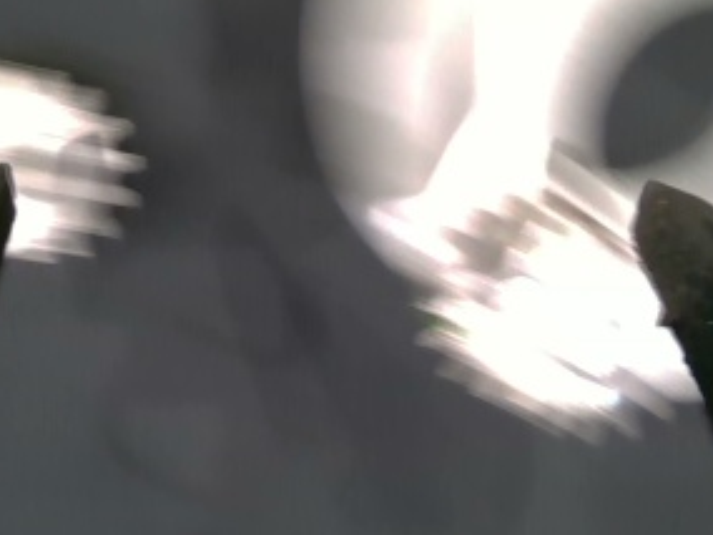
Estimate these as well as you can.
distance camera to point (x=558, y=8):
17.7 centimetres
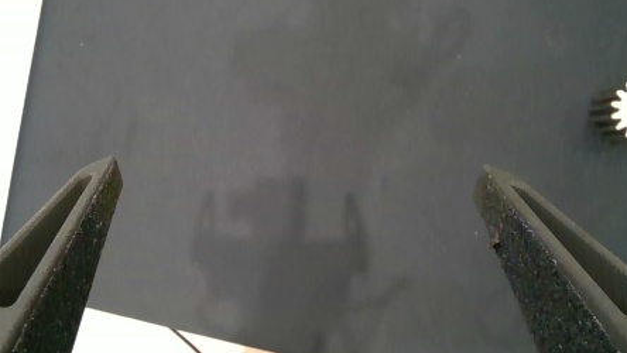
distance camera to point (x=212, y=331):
35.2 centimetres
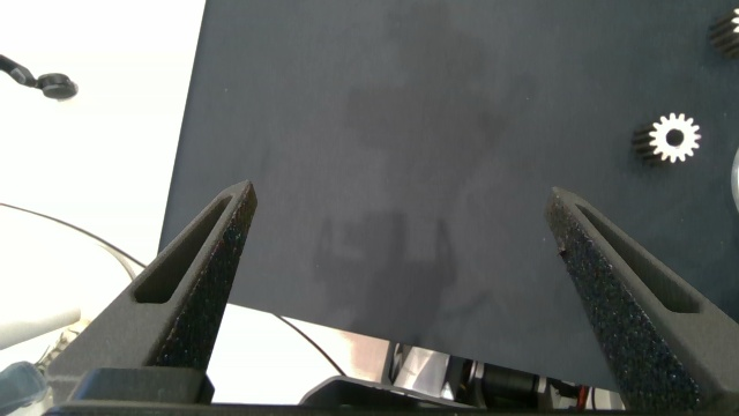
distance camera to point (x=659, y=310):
7.8 centimetres
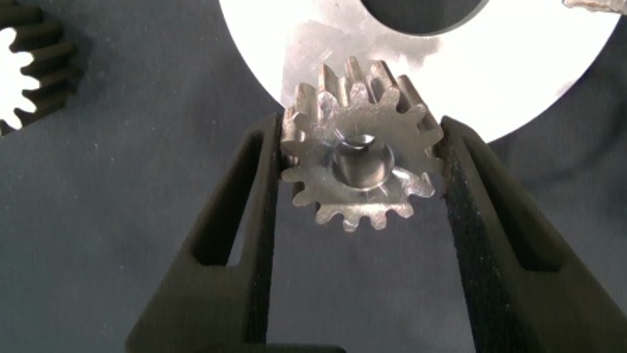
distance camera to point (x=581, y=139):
17.4 centimetres
